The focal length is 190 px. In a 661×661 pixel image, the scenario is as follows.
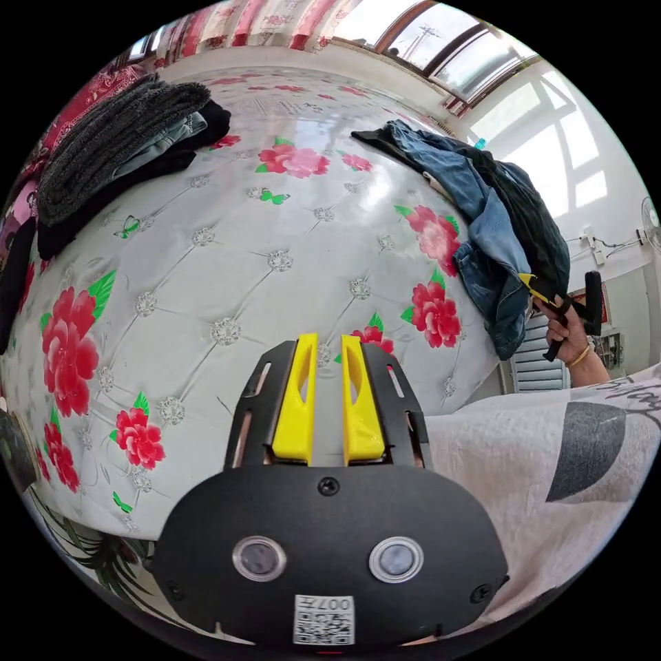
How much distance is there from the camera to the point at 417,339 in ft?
0.912

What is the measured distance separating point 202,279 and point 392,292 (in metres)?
0.260

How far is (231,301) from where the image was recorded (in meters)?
0.203

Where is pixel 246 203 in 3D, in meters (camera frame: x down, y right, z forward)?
(-0.193, -0.126, 0.230)

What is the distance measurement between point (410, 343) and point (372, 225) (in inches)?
8.18

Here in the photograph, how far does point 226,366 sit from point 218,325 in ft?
0.153

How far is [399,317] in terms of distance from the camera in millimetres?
275

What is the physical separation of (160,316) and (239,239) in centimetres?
13.7

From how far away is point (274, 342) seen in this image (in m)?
0.213

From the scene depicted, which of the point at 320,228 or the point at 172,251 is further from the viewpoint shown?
the point at 320,228

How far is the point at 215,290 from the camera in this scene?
19.8 centimetres

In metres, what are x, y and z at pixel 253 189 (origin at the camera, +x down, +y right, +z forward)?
(-0.227, -0.123, 0.238)

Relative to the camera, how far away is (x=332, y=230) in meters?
0.268

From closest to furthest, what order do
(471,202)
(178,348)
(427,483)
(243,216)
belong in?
1. (427,483)
2. (178,348)
3. (243,216)
4. (471,202)

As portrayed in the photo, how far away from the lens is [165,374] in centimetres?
16.2

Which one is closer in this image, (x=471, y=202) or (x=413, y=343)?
(x=413, y=343)

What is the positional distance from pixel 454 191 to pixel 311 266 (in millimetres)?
533

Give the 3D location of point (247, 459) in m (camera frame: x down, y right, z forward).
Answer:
(0.043, -0.030, 0.055)

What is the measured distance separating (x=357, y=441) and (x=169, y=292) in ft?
0.813

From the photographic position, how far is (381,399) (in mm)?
80

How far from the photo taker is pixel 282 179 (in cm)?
25.9

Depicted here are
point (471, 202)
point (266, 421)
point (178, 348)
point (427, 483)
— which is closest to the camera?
point (427, 483)

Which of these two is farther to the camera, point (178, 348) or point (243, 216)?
point (243, 216)
